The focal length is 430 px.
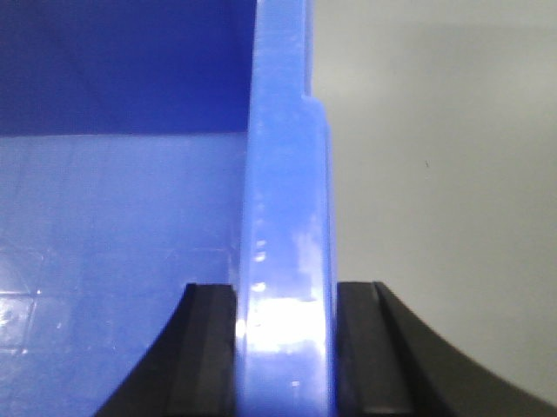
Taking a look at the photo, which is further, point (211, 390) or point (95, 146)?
point (95, 146)

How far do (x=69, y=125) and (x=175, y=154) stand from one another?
3.07 inches

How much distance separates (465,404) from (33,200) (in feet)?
1.030

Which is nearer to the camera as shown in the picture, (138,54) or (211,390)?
(211,390)

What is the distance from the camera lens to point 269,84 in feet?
0.409

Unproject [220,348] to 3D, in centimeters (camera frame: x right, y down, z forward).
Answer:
(-1.1, 3.1, 8.6)

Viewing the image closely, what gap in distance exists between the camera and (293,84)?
124 mm

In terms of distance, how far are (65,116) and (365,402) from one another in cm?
29.1

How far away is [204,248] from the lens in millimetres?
279

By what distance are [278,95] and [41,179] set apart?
0.254m

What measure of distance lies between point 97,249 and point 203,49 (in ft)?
0.489

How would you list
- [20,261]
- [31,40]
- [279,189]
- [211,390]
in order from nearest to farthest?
[211,390] < [279,189] < [31,40] < [20,261]

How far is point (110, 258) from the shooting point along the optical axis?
0.284m

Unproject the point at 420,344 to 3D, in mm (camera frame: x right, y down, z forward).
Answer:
(28, 29, 84)

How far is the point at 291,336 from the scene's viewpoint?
0.297 feet

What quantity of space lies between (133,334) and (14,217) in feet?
0.405

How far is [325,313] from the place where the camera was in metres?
0.093

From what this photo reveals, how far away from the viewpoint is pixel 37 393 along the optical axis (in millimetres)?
252

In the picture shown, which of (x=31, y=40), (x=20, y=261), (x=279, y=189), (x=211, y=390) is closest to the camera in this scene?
(x=211, y=390)

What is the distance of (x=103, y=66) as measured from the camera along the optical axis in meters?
0.256

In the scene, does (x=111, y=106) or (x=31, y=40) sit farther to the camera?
(x=111, y=106)

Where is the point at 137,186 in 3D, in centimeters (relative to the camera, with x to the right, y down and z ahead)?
(-9.8, -0.6, 30.2)

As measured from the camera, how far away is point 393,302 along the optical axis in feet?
0.334
